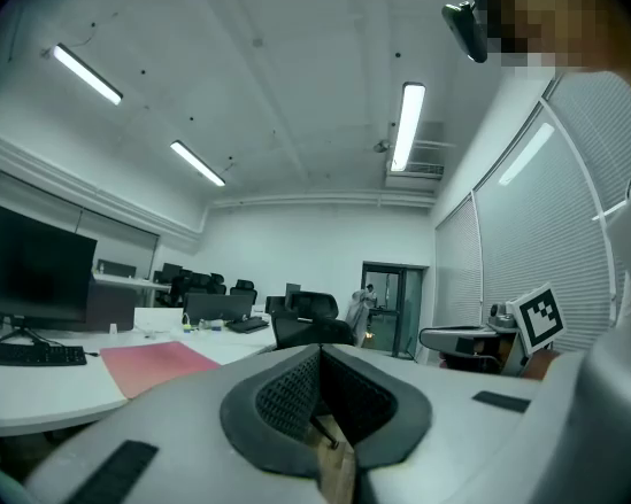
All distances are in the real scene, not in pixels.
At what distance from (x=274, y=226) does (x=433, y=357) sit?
3.753m

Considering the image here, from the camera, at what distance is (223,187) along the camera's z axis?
3936 mm

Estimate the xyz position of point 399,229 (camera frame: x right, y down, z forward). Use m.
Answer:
(1.564, -0.439, 3.033)

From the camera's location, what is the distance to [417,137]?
2.225 metres

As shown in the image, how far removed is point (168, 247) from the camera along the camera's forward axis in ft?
11.030

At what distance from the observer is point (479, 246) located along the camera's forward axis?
1.344 meters

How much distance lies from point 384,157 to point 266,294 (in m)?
3.408

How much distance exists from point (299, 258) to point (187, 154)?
2.618 m

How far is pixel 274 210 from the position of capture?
12.249 ft

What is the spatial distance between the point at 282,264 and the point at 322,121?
102.61 inches

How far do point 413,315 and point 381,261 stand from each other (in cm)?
121.2

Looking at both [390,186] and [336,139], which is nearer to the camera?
[336,139]

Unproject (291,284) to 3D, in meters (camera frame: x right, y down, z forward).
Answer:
(-0.365, 0.486, 2.566)

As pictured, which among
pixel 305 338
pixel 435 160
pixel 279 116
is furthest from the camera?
pixel 435 160

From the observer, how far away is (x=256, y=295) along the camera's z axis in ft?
10.464

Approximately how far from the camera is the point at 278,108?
2.080m

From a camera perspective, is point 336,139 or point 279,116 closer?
point 279,116

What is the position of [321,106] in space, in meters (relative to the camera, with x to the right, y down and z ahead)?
(0.074, -2.065, 2.043)

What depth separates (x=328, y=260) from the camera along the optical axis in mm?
3207

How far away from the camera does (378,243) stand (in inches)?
120.69

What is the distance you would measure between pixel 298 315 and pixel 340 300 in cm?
209.5

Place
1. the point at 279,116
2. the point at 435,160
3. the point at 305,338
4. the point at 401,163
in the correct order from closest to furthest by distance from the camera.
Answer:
the point at 305,338 → the point at 401,163 → the point at 279,116 → the point at 435,160

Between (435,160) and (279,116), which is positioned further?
(435,160)
